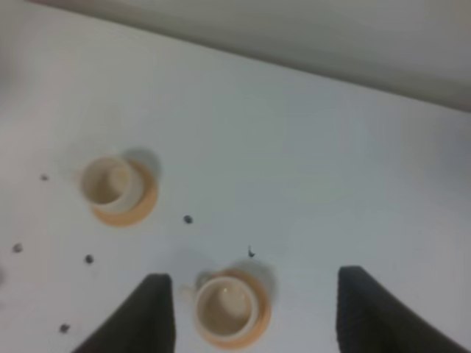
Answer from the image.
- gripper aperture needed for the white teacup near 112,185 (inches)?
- About 2.4in.
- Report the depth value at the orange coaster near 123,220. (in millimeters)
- About 469mm.
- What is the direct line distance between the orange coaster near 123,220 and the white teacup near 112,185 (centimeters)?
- About 3.9cm.
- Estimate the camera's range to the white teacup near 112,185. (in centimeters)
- About 45.9cm.
